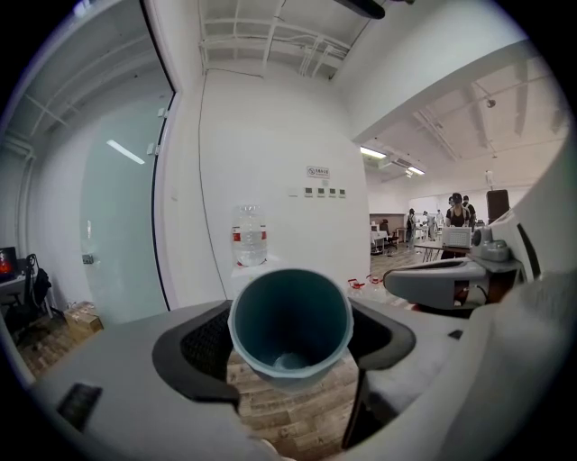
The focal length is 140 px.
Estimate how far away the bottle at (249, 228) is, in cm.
99.1
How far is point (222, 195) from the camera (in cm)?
106.1
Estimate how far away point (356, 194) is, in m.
1.472
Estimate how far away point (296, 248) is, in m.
1.264
